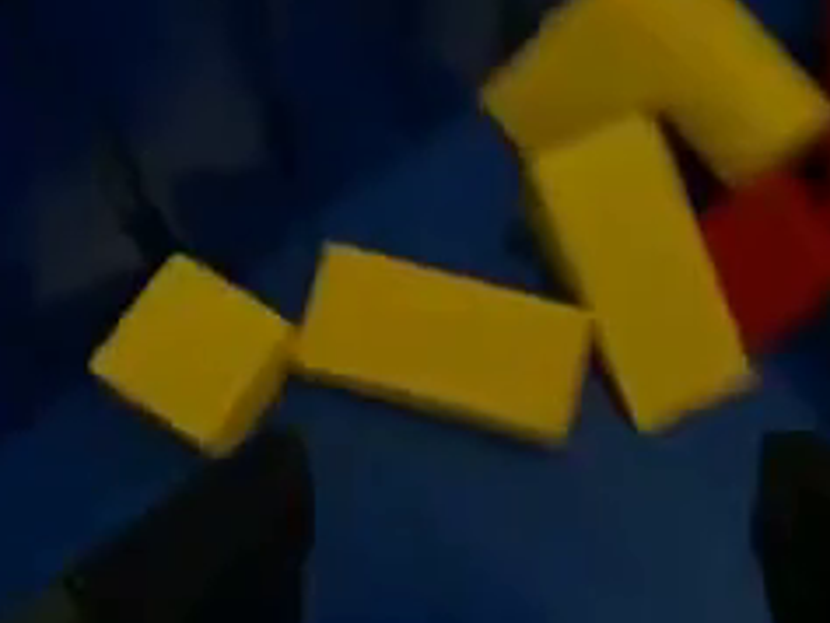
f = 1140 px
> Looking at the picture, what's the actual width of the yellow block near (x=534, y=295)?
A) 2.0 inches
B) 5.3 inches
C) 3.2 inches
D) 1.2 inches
D
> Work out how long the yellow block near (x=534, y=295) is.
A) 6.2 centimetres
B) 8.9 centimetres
A
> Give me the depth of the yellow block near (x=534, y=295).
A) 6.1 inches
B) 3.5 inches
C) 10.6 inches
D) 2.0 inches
C
